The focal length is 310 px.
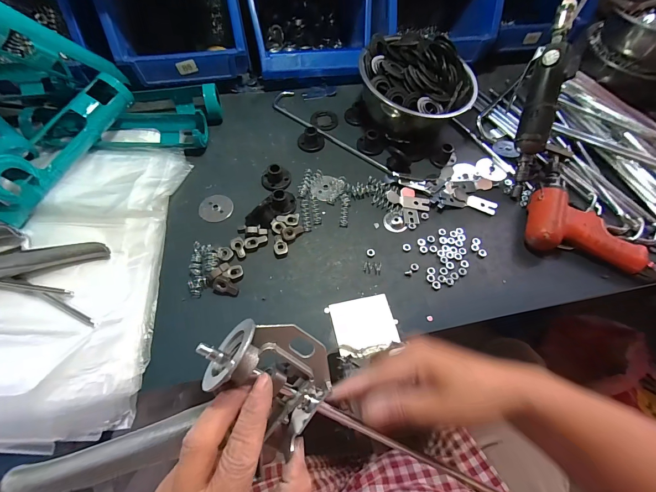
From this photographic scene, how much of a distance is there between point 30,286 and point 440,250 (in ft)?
1.682

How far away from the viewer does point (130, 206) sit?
41.5cm

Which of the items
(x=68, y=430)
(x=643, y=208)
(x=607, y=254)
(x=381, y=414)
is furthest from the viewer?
(x=643, y=208)

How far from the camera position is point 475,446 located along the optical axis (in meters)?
0.439

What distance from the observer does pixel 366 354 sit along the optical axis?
0.326 metres

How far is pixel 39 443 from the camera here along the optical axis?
307mm

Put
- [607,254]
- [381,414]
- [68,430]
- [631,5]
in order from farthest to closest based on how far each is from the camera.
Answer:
[631,5], [607,254], [68,430], [381,414]

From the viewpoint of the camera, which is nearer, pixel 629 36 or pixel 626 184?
pixel 626 184

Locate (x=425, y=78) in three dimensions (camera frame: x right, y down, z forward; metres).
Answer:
(0.151, -0.261, 0.481)

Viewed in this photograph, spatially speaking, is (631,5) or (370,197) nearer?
(370,197)

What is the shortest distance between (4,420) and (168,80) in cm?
50.0

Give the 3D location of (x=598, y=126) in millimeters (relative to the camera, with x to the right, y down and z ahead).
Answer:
(468, -206, 534)

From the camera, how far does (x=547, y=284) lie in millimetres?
405

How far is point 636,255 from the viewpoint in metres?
0.390

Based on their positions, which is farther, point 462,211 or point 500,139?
point 500,139

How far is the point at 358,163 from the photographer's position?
0.489 m

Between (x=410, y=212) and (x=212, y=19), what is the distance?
55.7cm

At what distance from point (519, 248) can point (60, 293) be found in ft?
1.938

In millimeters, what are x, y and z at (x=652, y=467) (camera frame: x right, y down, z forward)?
(244, 167, 232)

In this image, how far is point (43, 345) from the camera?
0.338 metres

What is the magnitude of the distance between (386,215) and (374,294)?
0.121m

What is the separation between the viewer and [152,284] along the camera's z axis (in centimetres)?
38.0

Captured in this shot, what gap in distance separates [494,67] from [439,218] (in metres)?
0.399
